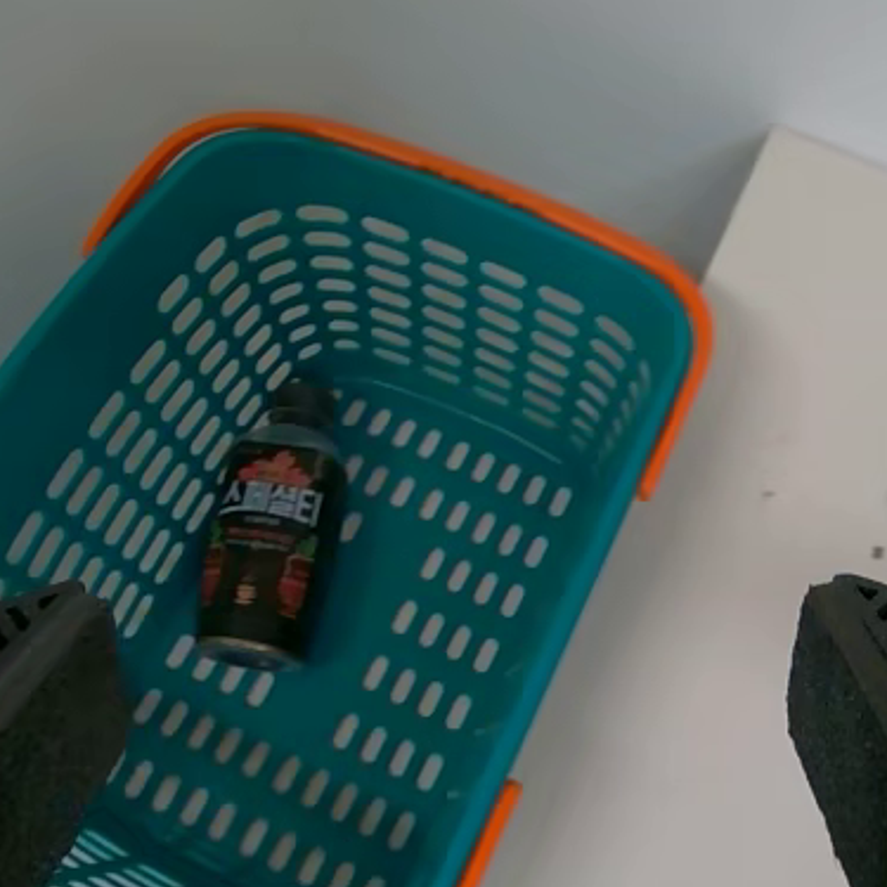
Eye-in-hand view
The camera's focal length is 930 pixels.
measured depth of the bottle: 50.3 centimeters
the bottle tip-to-tip length: 16.9 centimeters
width across the bottle: 6.7 centimeters
measured distance the bottle near (270, 528) to the teal basket near (547, 564): 17.0 centimeters
